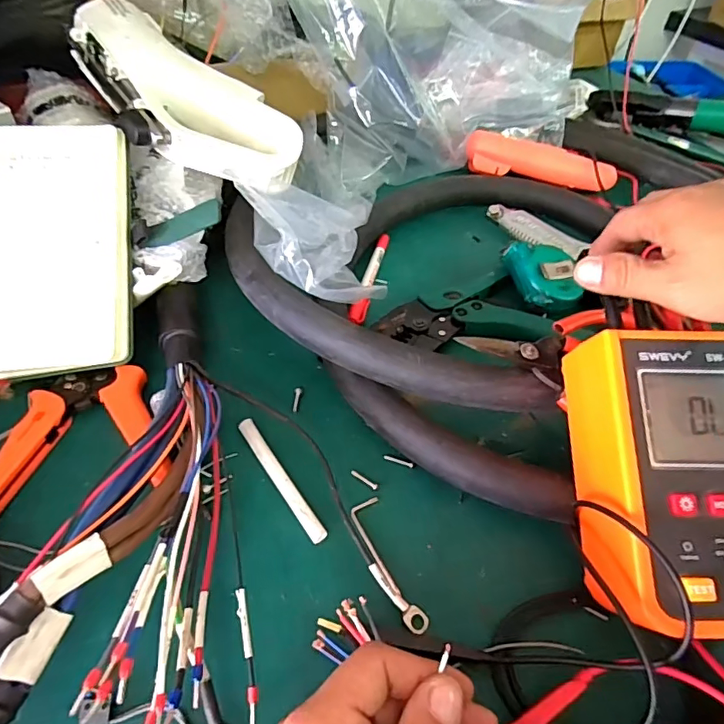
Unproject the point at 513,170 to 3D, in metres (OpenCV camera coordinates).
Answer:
(0.175, -0.221, 0.573)

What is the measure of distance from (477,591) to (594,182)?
0.45 m

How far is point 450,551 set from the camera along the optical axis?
315 mm

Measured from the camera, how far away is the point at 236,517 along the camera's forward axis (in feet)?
1.06

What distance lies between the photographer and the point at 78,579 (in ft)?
0.79

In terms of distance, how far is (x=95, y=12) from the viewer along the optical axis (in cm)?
43.9

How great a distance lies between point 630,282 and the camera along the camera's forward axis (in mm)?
282

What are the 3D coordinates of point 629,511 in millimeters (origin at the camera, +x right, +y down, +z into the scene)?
(137, 77, 254)

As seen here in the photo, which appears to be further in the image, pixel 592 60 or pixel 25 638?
pixel 592 60

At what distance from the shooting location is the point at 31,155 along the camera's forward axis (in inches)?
15.75

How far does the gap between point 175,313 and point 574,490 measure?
322mm

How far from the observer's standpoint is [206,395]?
358 mm

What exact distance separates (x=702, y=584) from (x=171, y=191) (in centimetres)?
45.7

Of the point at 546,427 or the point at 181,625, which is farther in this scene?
the point at 546,427

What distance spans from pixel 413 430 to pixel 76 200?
1.039 feet

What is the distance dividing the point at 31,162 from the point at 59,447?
9.12 inches

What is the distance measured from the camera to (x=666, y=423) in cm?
26.9

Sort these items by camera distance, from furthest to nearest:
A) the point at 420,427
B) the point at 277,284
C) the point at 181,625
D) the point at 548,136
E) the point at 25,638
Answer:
the point at 548,136 > the point at 277,284 > the point at 420,427 > the point at 181,625 > the point at 25,638

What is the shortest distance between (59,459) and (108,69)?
0.33 m

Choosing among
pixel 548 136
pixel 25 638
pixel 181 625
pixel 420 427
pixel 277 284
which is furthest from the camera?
pixel 548 136

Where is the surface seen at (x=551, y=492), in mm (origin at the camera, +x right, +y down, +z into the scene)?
(120, 82, 313)

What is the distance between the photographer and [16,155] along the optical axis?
399 millimetres

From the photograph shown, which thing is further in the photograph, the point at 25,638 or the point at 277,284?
the point at 277,284
